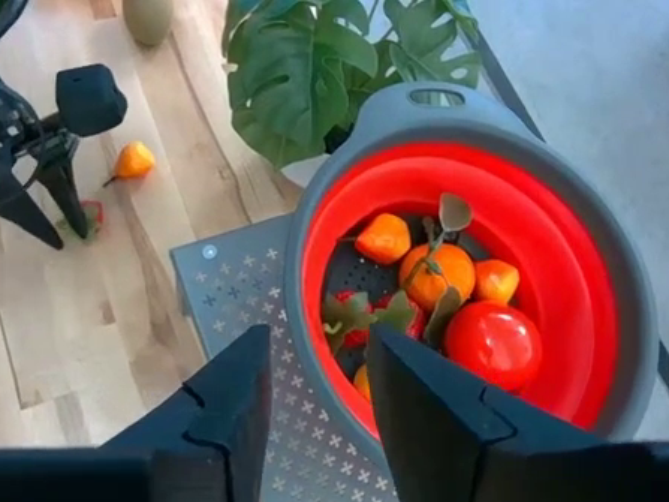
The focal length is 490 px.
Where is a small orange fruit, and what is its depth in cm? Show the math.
Pixel: (497, 274)
Edges: (476, 281), (518, 281)
Size in the image = 518 - 476 = 42 px
True size ≈ 2.7 cm
Distance = focal length · true size / size in the image = 490 · 2.7 / 42 = 31.5 cm
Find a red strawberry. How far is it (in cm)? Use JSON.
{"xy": [353, 339], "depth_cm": 27.5}
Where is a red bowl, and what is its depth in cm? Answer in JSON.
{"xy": [527, 227], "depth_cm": 30.0}
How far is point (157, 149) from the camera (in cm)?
47.4
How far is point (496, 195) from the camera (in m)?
0.301
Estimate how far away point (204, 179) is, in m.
0.473
